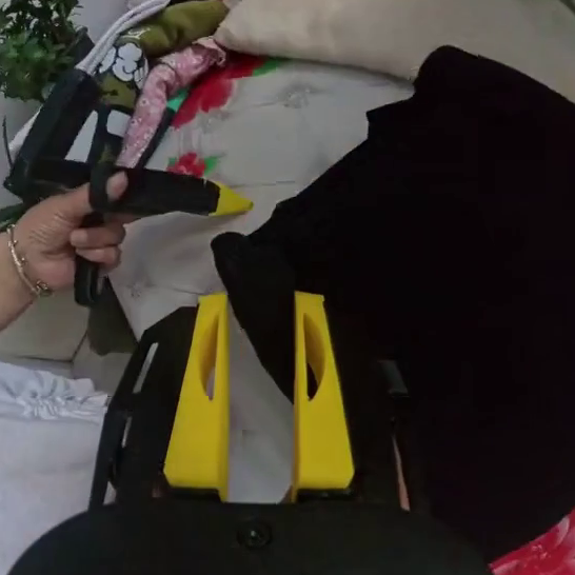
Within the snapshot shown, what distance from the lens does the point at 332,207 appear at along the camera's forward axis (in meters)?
0.231

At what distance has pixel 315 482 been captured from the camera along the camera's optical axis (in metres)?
0.057

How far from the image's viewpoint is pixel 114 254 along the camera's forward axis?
0.699 ft

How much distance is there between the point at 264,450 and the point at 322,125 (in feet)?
1.025

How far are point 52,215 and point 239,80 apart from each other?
0.317m

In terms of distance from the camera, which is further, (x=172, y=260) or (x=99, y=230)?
(x=172, y=260)

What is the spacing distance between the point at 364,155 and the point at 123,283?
0.319m

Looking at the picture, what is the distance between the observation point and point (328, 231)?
0.228 meters

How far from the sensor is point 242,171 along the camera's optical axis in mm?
309

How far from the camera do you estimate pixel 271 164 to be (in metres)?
0.296

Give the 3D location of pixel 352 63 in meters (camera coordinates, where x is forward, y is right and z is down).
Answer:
(0.278, 0.080, -0.249)

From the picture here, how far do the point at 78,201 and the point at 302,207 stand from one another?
177 mm

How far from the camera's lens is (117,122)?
324mm

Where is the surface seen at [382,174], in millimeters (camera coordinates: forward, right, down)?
(215, 74, -86)

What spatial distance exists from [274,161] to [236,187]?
49 mm

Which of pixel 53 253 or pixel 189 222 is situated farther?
pixel 189 222

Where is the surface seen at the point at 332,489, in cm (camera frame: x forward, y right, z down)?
(5.7, 1.2, 4.5)

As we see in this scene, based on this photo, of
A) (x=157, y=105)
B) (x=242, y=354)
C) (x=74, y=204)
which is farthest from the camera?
(x=157, y=105)

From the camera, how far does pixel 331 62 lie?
0.293 meters

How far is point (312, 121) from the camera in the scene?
288 millimetres

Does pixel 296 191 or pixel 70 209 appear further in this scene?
pixel 296 191

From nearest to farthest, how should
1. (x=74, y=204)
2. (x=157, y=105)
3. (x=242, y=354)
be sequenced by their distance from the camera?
(x=74, y=204)
(x=242, y=354)
(x=157, y=105)

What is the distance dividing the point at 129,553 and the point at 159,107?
475mm
